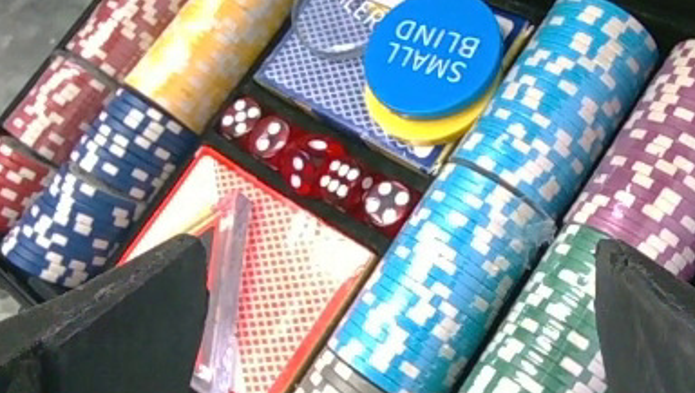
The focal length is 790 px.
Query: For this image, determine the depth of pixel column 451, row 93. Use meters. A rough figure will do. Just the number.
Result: 0.26
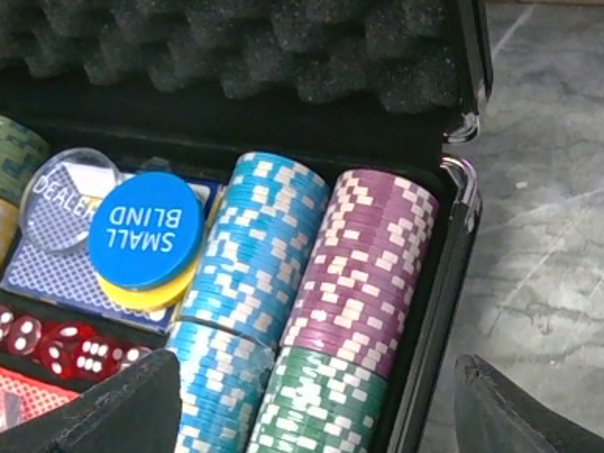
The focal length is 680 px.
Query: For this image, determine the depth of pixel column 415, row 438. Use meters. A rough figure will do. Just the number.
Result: 0.22
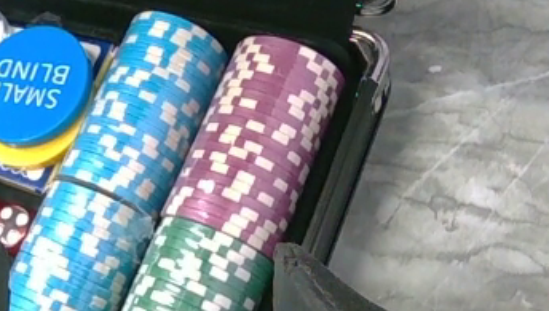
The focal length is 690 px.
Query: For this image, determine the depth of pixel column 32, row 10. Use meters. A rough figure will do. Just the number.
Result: 0.28
